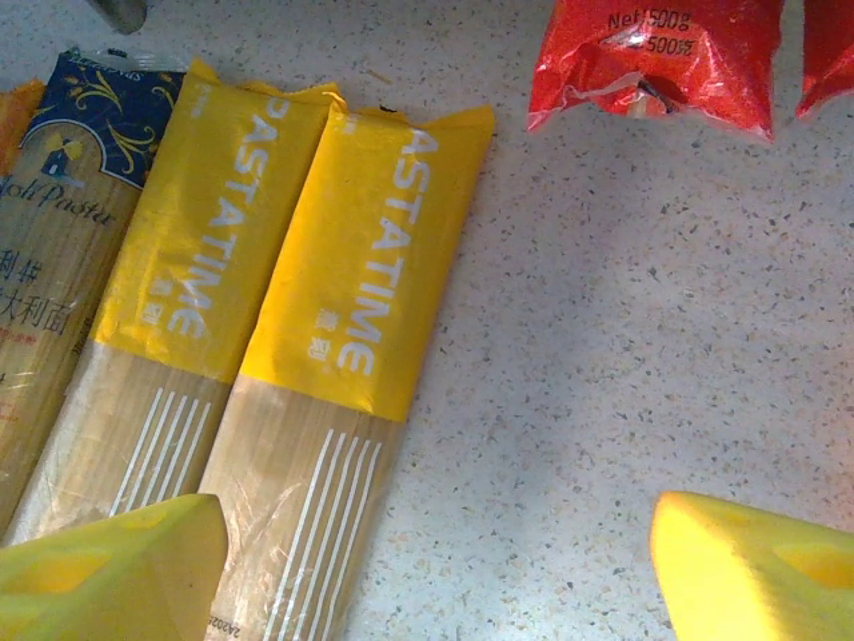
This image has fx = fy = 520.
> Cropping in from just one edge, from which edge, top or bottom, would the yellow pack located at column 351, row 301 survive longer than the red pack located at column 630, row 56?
top
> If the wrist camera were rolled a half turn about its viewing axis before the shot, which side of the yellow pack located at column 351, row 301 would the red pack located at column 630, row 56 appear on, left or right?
left
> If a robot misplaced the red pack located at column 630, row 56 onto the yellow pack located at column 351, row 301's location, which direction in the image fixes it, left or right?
right
